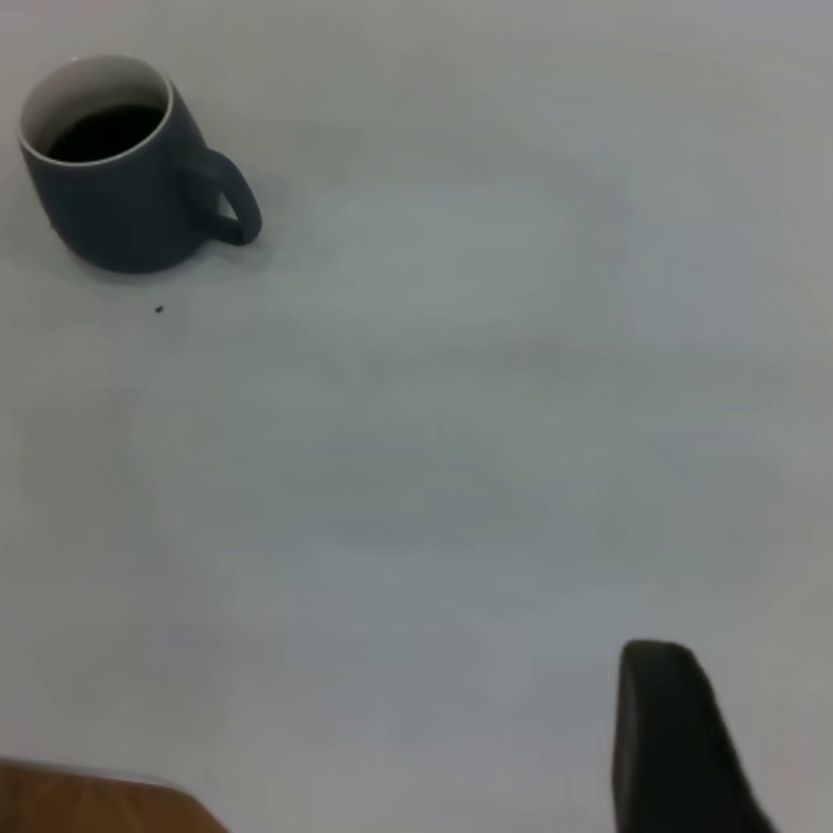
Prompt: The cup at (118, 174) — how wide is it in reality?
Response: That'd be about 8.3 centimetres.

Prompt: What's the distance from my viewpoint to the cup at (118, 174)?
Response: Maybe 46.0 centimetres.

